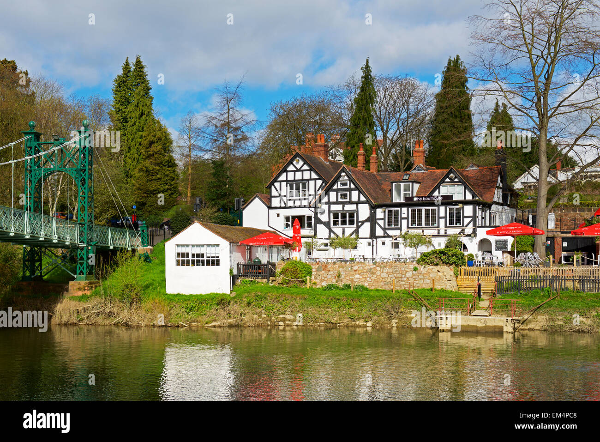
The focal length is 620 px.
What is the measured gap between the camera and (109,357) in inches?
966

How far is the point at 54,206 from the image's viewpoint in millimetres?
41844

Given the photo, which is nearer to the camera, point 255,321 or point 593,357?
point 593,357

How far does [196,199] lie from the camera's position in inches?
1924

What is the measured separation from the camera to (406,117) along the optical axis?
62156 mm

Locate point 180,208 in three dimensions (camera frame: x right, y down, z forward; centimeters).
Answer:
(-1037, -108, 5397)

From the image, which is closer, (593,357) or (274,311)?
(593,357)

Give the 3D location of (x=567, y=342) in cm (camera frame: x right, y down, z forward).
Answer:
(1143, 517, 2662)

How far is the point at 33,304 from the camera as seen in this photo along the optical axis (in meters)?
36.1

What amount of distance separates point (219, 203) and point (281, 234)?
7.70 m

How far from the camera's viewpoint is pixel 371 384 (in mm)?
19672

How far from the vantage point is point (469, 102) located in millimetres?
59469

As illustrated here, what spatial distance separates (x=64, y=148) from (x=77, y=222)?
4806 mm

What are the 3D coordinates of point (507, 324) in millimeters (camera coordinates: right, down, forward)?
(9707, 4826, 29094)

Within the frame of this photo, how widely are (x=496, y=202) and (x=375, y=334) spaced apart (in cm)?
2089

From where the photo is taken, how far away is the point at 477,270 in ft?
114

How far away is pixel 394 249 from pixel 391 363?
23.8 metres

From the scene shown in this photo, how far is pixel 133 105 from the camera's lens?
59.6 meters

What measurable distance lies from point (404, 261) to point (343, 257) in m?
5.77

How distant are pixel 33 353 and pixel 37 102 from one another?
28.2m
